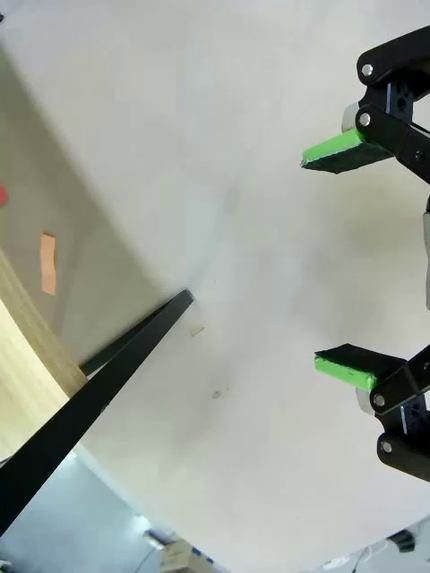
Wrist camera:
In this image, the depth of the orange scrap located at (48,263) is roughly 10.4 inches.
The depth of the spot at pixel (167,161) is 9.2 inches.
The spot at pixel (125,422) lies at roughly 11.2 inches from the camera.
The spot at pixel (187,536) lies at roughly 12.4 inches from the camera.
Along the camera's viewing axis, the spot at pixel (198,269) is 9.7 inches out.
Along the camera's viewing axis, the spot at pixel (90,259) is 10.1 inches out.
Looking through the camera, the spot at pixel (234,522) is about 11.7 inches away.
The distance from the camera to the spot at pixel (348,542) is 11.3 inches.
